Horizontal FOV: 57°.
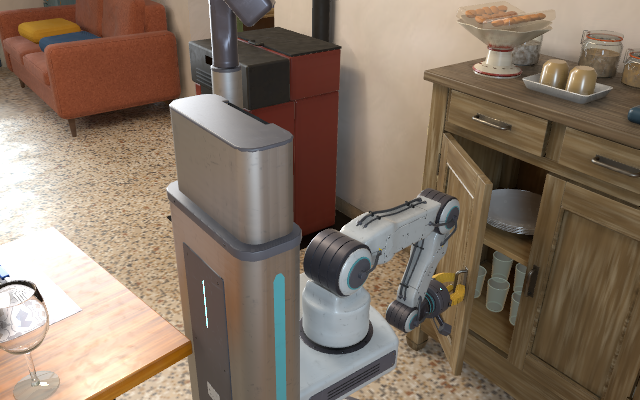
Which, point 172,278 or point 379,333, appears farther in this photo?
point 172,278

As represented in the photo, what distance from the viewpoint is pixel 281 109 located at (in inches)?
95.67

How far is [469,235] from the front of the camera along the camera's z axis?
5.032ft

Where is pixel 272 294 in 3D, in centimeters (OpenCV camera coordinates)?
(-6.9, 13.7, 86.0)

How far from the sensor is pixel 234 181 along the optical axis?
2.613 ft

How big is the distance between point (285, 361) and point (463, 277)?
791mm

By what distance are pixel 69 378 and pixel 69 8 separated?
449.2 cm

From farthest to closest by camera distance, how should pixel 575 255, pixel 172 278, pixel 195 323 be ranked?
pixel 172 278, pixel 575 255, pixel 195 323

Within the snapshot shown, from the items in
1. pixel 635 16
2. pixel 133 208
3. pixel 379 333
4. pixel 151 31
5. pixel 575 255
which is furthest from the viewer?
pixel 151 31

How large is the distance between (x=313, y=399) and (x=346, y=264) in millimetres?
252

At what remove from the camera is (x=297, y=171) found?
2615 mm

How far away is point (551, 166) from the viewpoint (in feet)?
4.81

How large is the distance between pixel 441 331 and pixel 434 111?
63.7cm

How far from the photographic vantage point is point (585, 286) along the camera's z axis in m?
1.48

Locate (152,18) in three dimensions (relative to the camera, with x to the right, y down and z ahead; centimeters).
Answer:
(-111.5, -120.8, 394.3)

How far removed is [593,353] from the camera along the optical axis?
1.52 m

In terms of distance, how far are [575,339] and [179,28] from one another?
3.28 metres

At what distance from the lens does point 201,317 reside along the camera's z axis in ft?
3.29

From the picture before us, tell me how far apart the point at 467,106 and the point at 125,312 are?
102.7 cm

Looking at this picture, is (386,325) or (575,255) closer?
(386,325)

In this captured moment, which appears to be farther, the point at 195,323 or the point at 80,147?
the point at 80,147

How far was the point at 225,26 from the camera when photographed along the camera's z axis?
977 mm

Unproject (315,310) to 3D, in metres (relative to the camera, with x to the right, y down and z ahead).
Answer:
(-0.009, 0.209, 1.122)
